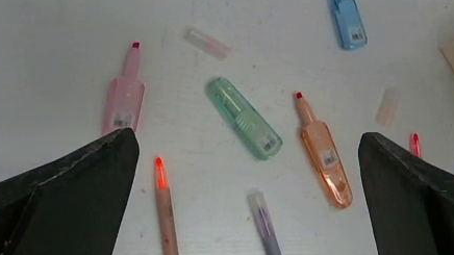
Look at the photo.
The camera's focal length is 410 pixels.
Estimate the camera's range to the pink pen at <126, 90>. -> 33.2 centimeters.
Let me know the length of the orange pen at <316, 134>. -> 11.8 centimeters.
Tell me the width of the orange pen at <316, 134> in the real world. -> 2.6 centimeters.
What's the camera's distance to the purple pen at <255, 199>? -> 36.4 centimeters.
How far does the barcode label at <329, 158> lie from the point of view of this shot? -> 38.4 centimeters.
